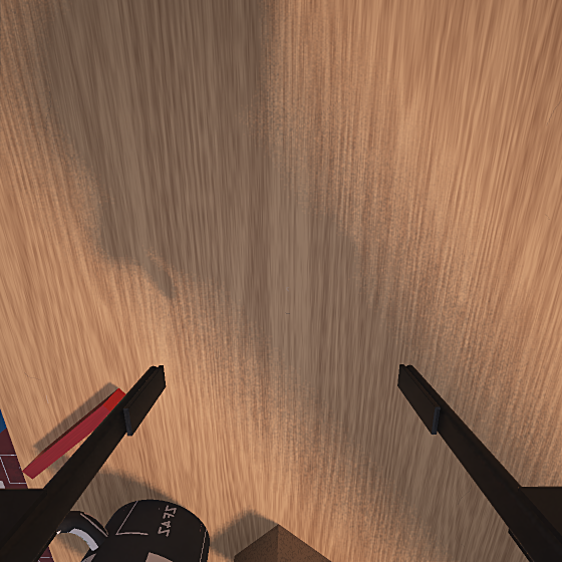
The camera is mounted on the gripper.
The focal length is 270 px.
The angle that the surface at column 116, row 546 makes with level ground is 84°.
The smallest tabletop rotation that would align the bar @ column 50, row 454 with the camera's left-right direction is 40°.
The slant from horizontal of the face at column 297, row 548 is 90°.
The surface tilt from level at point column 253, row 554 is 90°.
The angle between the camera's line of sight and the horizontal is 74°.
